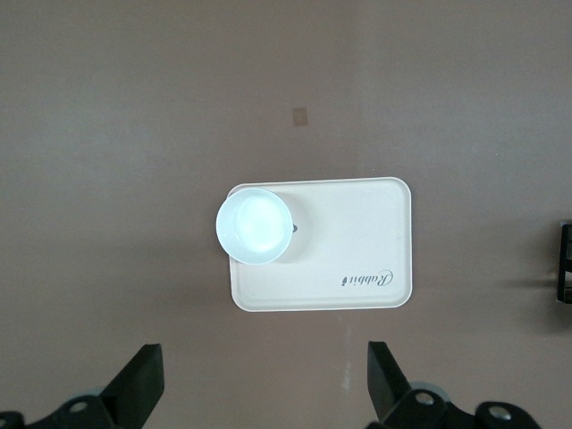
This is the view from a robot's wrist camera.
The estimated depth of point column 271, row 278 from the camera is 59.8 centimeters.
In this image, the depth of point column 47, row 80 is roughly 58.7 centimeters.
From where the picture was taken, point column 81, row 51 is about 57.9 centimeters away.
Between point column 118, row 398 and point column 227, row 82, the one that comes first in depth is point column 118, row 398.
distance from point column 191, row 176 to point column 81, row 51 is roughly 28.0 centimeters
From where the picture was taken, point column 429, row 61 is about 55.0 centimeters away.
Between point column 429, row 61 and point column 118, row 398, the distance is 60.5 centimeters.
